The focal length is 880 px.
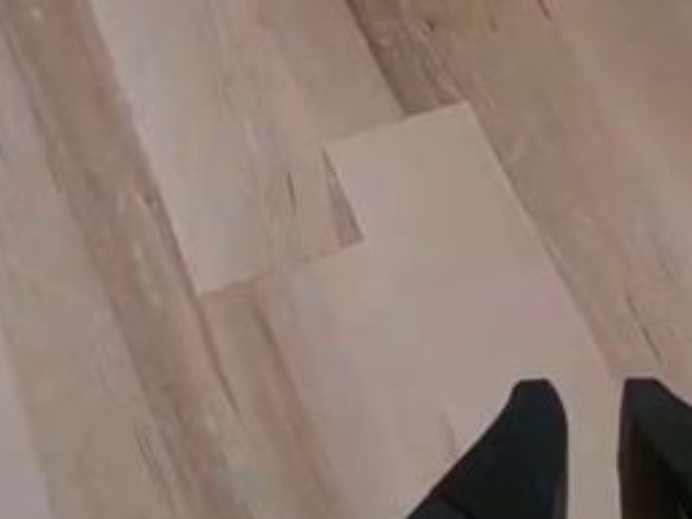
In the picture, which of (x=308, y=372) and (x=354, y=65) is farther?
(x=354, y=65)

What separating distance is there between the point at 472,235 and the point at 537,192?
0.076 feet

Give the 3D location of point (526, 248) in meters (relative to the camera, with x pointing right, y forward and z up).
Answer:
(0.049, 0.233, 0.003)

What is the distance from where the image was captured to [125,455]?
0.212 m

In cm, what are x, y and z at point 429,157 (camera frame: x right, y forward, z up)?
(2.4, 24.5, 2.8)

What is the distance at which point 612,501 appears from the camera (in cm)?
20.3

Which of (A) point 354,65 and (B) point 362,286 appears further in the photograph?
(A) point 354,65

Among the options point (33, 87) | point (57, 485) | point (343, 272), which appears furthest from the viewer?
point (33, 87)

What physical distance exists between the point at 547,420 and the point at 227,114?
7.09 inches

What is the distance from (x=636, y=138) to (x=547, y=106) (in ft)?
0.091

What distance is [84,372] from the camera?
0.724 ft

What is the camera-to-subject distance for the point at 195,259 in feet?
0.763

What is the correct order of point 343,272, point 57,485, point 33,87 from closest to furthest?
point 57,485
point 343,272
point 33,87

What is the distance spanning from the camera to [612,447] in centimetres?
20.9

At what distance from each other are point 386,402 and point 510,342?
0.035m

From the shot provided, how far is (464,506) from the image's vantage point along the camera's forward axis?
0.232 feet

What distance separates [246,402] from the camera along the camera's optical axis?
8.52 inches

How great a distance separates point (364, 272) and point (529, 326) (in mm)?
45

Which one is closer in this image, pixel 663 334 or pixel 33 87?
pixel 663 334

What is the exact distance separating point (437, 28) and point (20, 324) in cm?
13.9

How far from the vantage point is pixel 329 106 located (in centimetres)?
25.2

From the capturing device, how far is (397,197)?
240mm

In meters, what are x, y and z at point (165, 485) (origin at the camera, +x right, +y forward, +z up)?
(-0.039, 0.209, -0.051)
